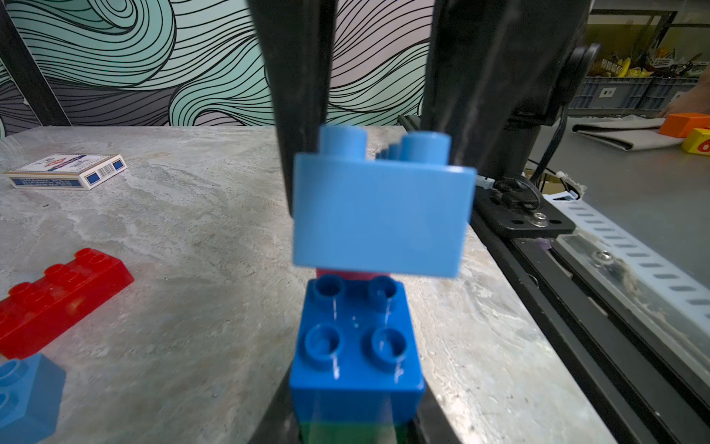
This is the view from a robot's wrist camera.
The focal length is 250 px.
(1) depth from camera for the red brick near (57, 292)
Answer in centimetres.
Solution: 14.8 cm.
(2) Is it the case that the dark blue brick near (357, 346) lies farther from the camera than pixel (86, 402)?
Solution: Nope.
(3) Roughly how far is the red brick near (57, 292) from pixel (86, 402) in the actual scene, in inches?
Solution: 2.8 in.
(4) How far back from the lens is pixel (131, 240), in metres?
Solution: 0.211 m.
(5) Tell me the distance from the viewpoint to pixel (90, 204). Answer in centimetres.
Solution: 25.8 cm.
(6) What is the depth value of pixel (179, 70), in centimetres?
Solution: 49.2 cm.
